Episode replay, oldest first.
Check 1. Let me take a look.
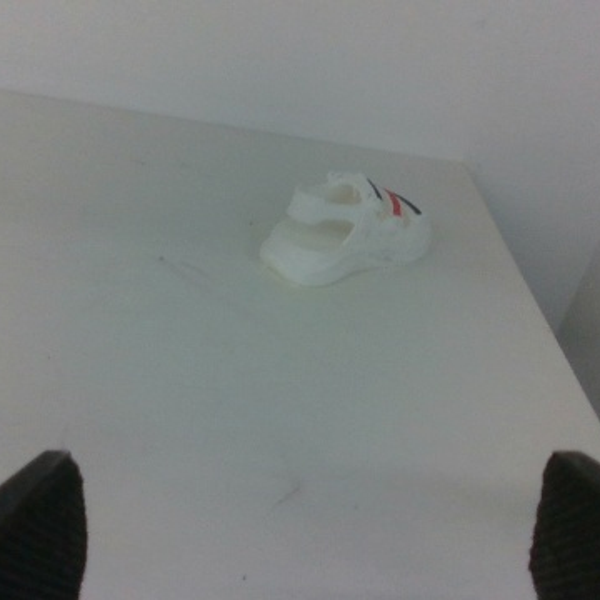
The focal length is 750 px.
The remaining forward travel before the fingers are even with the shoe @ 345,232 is 14.3 inches.
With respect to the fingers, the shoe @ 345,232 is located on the right.
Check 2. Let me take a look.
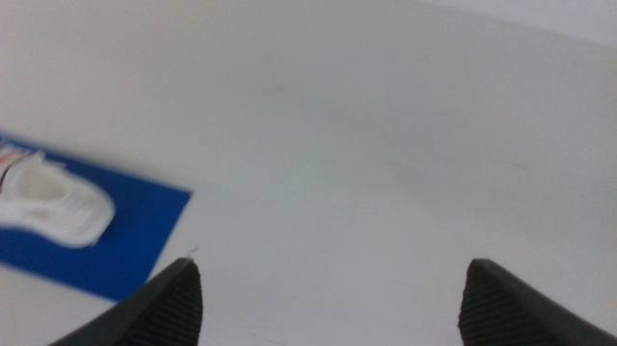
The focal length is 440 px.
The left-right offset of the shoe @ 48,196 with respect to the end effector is 8.2 inches to the left.
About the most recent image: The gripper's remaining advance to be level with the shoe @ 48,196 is 8.3 inches.
